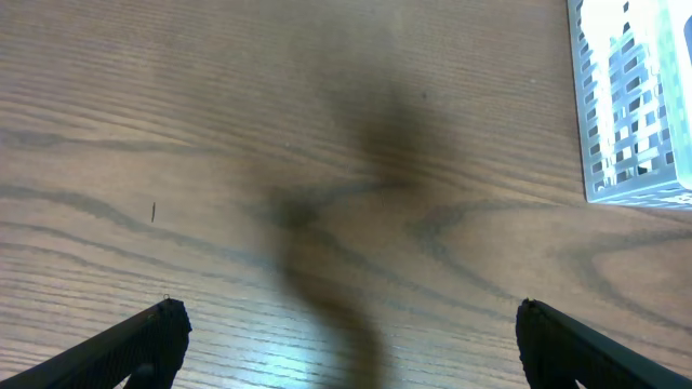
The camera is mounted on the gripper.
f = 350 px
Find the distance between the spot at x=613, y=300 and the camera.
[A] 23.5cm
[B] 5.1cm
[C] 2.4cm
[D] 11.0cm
[A]
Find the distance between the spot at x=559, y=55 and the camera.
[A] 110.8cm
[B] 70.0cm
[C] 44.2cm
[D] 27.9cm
[D]
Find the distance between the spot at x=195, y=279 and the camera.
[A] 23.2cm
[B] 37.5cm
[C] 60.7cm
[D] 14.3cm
[A]
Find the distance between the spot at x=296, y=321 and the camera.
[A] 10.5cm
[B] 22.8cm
[B]
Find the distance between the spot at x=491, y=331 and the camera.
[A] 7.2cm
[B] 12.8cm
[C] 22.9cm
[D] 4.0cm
[C]
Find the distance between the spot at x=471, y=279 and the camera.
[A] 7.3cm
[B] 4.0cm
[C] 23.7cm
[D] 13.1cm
[C]
